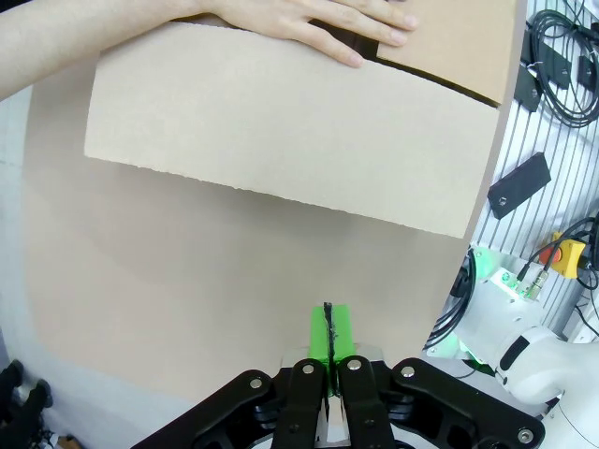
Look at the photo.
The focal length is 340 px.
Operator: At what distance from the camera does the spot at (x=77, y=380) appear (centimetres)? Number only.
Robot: 114
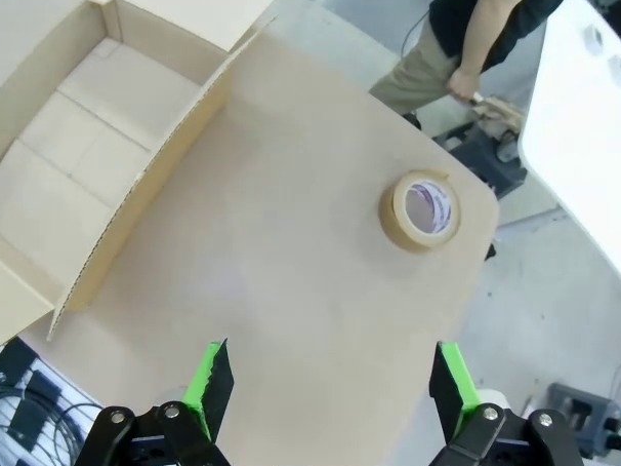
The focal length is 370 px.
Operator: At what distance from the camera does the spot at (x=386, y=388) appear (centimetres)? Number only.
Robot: 49
